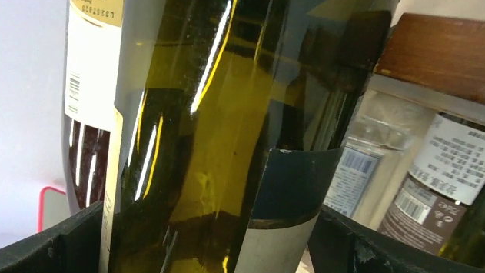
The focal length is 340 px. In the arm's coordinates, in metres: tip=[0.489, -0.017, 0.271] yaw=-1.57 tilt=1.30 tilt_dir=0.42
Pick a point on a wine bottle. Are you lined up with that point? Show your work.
Wine bottle: at (249, 56)
Spot straight below the gripper: (404, 216)
Gap right in the picture: about 0.076 m (measured in the arm's xy plane; from this camera angle, the point appears left of the landing spot)
Gap up in the picture: about 0.026 m
Picture right, in the arm's axes = (cos(yaw), sin(yaw)) = (cos(-1.57), sin(-1.57)) = (0.001, -1.000)
Picture up, in the arm's axes = (-sin(yaw), cos(yaw)) = (1.000, 0.001)
Move = gap right * picture right + gap up * picture up = 0.076 * (0.001, -1.000) + 0.026 * (1.000, 0.001) = (0.026, -0.076) m
New position = tip + move = (0.489, -0.017) + (0.026, -0.076) = (0.515, -0.093) m
Distance to move = sqrt(0.026^2 + (-0.076)^2) = 0.080 m
Lined up (within 0.02 m)? 0.080 >= 0.02, so no
